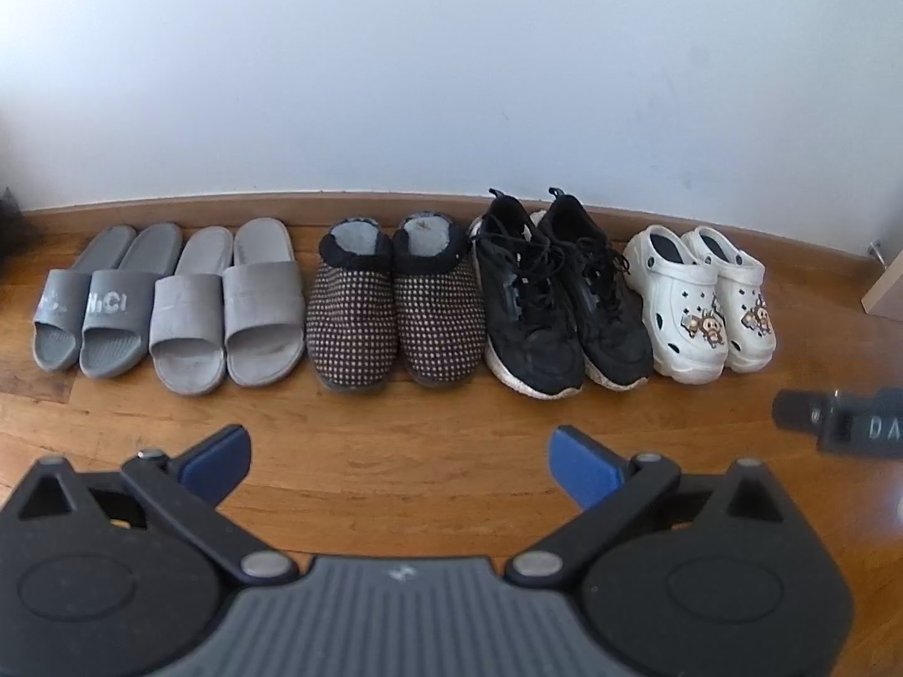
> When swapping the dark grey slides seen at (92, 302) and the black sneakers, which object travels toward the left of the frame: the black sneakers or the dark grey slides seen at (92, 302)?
The black sneakers.
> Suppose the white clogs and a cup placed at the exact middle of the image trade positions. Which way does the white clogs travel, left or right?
Left.
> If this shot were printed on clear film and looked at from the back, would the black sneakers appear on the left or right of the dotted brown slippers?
Left.
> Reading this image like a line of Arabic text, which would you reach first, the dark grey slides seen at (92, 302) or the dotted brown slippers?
The dotted brown slippers.
